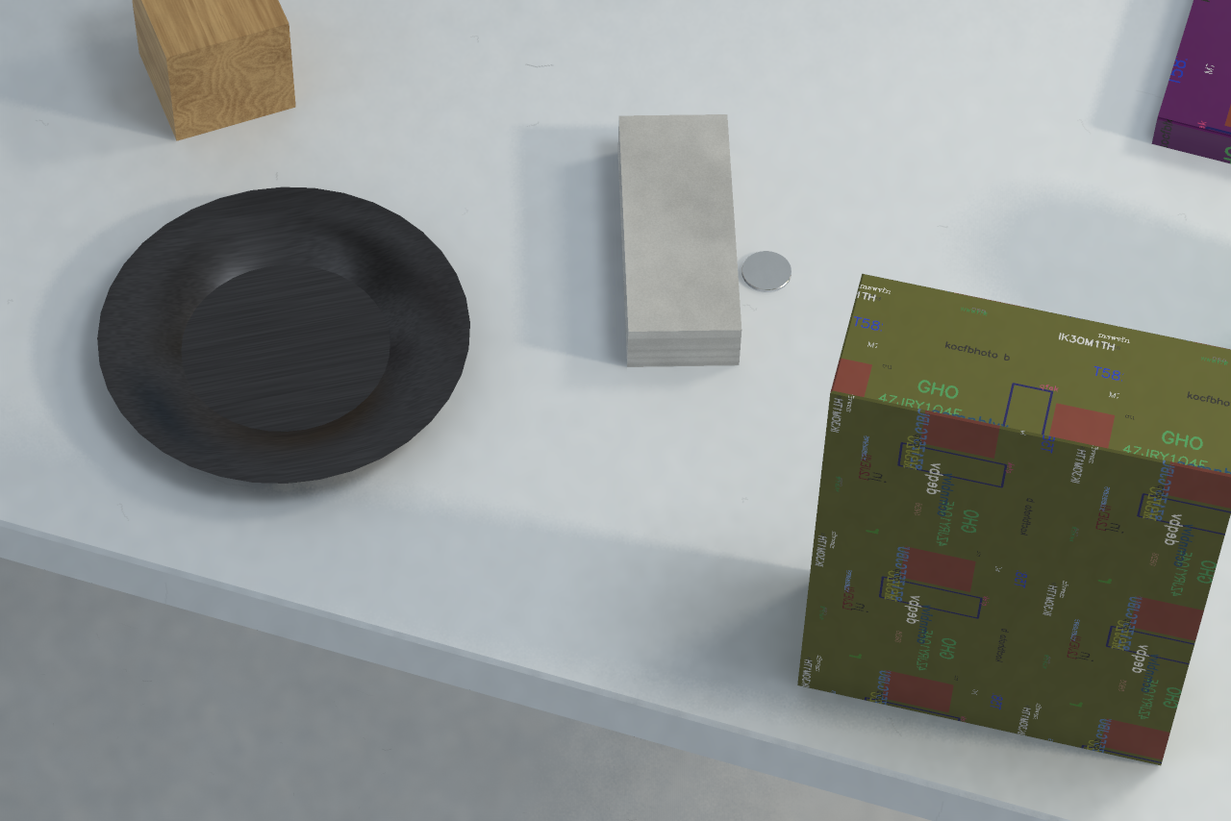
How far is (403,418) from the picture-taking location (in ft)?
5.208

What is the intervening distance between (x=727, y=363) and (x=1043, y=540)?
0.263 m

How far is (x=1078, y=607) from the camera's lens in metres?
1.428

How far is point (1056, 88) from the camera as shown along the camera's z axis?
5.658 ft

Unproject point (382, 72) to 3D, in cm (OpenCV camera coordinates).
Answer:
(-11.1, -16.1, 172.3)

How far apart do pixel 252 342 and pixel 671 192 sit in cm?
20.3

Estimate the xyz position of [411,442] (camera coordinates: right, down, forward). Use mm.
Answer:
(-90, 14, 1596)

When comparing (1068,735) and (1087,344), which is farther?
(1068,735)

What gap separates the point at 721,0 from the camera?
1.754 m

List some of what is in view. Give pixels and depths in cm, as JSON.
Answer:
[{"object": "coin", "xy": [766, 271], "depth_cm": 165.4}, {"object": "block", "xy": [678, 241], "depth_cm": 163.2}]

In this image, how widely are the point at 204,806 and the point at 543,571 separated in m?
0.852

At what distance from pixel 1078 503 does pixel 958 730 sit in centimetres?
17.6

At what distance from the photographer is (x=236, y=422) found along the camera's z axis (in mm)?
1596

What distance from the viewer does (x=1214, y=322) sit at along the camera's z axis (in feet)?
5.393

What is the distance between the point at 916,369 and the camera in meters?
1.362

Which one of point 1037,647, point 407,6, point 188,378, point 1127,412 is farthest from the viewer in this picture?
point 407,6

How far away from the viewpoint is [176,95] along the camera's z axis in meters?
1.671

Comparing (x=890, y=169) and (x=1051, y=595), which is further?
(x=890, y=169)
